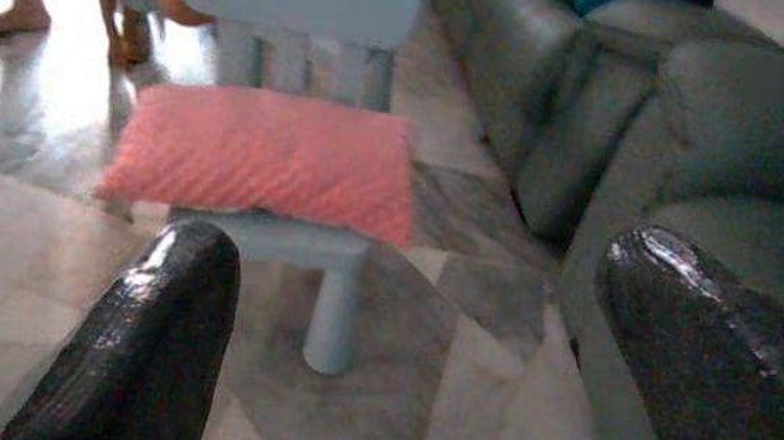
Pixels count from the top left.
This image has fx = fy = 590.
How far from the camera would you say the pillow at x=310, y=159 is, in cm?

77.1 cm

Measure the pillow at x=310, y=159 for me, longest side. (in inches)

15.1 in

